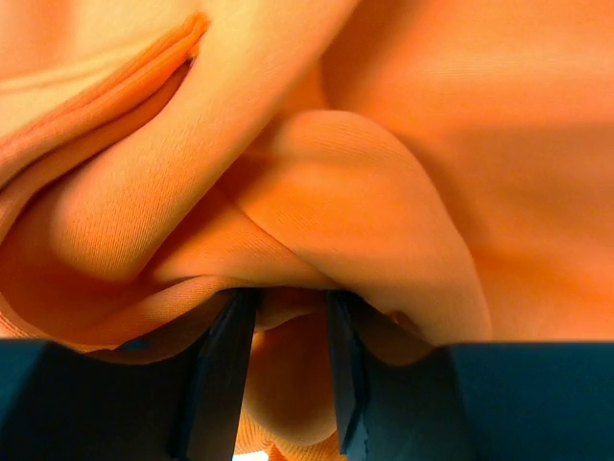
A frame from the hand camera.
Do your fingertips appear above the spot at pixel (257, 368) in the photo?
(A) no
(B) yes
B

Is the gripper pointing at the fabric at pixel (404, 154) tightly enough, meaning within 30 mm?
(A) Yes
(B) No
B

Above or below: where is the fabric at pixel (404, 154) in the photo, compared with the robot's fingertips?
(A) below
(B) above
B

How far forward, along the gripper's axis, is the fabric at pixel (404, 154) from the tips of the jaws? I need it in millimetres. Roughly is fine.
6 mm.

